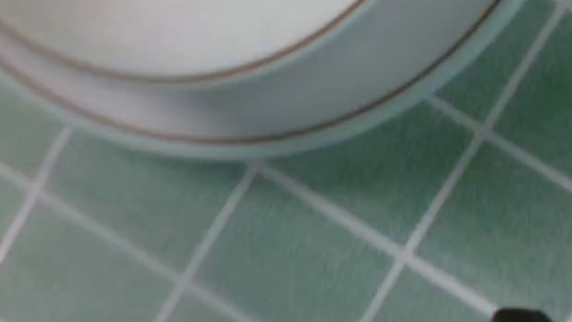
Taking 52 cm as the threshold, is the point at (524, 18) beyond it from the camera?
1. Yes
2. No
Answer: 2. No
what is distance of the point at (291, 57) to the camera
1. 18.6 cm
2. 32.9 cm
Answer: 1. 18.6 cm
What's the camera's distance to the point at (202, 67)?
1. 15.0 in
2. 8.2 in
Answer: 2. 8.2 in
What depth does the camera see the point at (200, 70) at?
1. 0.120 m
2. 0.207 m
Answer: 2. 0.207 m
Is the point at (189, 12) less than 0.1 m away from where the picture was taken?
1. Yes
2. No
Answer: 2. No
